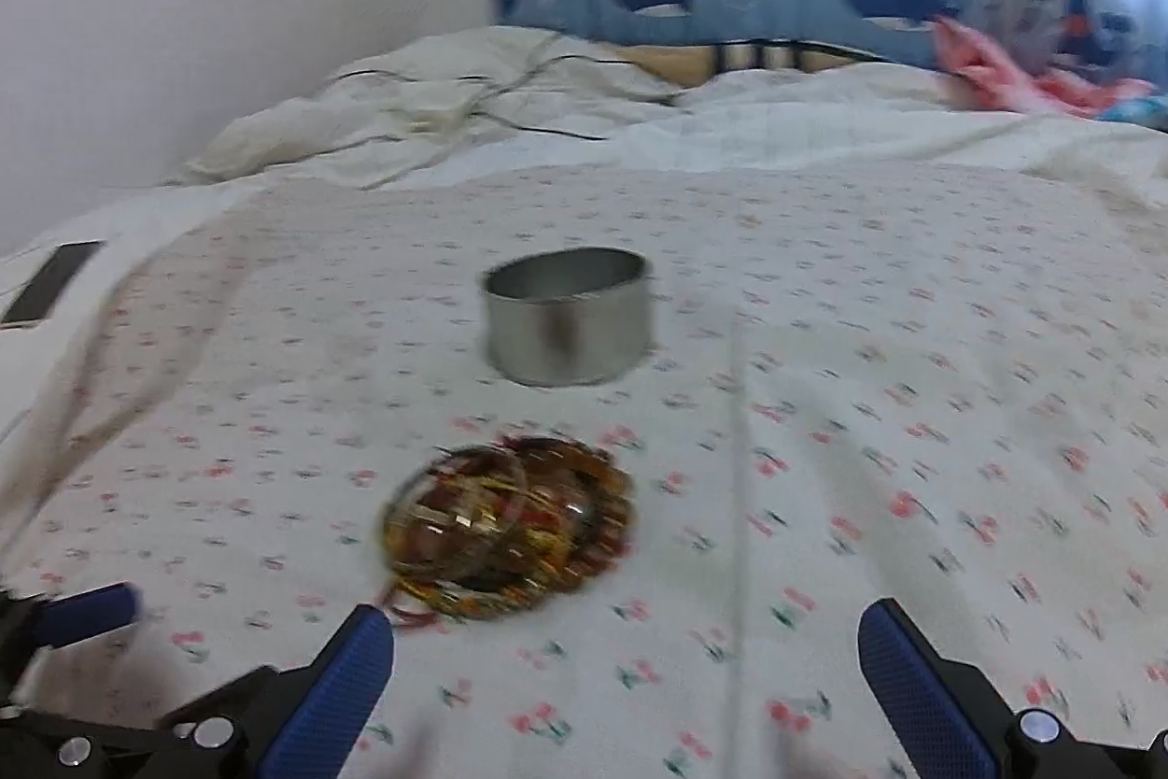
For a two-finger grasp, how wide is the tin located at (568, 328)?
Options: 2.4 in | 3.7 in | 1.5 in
3.7 in
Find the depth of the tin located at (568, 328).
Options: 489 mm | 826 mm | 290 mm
290 mm
